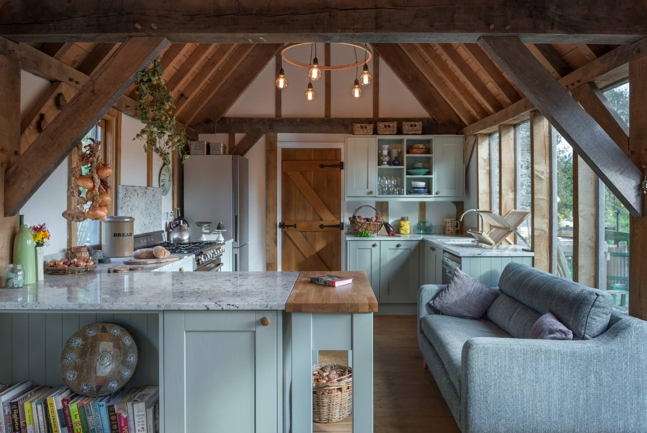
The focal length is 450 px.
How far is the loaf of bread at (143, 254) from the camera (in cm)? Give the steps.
Edge pixels: (132, 254), (153, 253)
Physical size ≈ 17.2 cm
Size in the image = √((153 - 132)² + (254 - 253)²) = 21 px
Depth = focal length × physical size / size in the image = 450 × 17.2 / 21 = 368.6 cm
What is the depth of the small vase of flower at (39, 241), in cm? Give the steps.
Edge pixels: (36, 224), (43, 279)
Physical size ≈ 34.3 cm
Size in the image = √((43 - 36)² + (279 - 224)²) = 55 px
Depth = focal length × physical size / size in the image = 450 × 34.3 / 55 = 280.6 cm
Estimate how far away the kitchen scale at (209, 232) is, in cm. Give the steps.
Edge pixels: (195, 224), (223, 224)
Physical size ≈ 34.3 cm
Size in the image = 223 - 195 = 28 px
Depth = focal length × physical size / size in the image = 450 × 34.3 / 28 = 551.2 cm
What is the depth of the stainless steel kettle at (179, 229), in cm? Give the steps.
Edge pixels: (177, 208), (180, 243)
Physical size ≈ 38.3 cm
Size in the image = √((180 - 177)² + (243 - 208)²) = 35 px
Depth = focal length × physical size / size in the image = 450 × 38.3 / 35 = 492.4 cm
